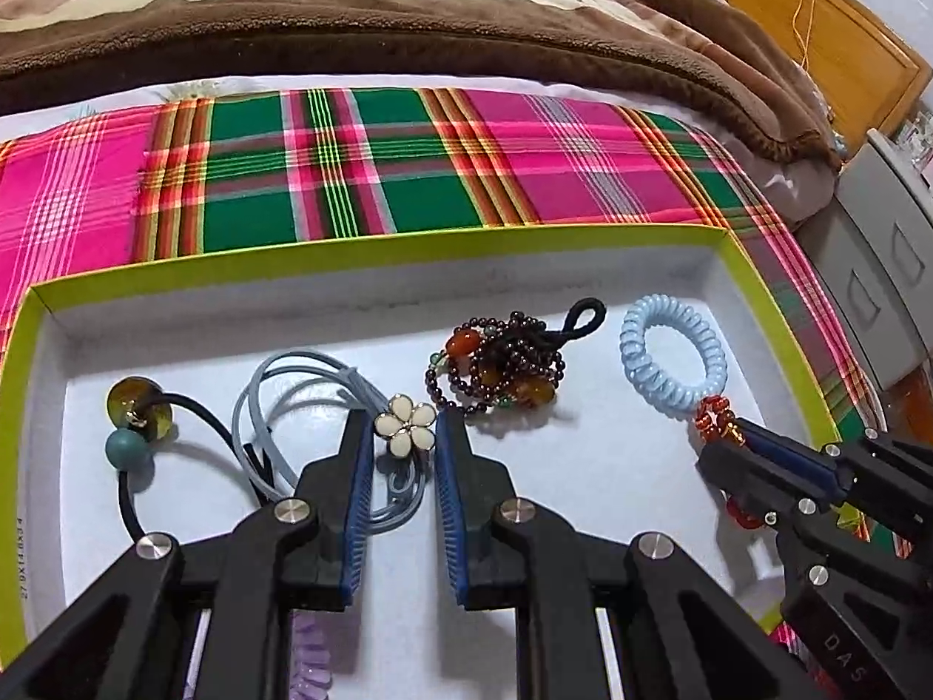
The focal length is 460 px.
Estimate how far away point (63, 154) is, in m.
0.178
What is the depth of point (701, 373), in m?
0.160
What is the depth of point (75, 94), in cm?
27.3
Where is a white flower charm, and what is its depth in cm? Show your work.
Pixel: (406, 422)
Edge pixels: (403, 458), (406, 395)
Span in the image = √((406 - 403)² + (458 - 395)²) = 63 px
True span ≈ 1.7 cm
Distance from the camera = focal length · true span / span in the image = 460 · 1.7 / 63 = 12.4 cm
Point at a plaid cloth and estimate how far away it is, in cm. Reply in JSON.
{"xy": [155, 182], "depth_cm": 17.6}
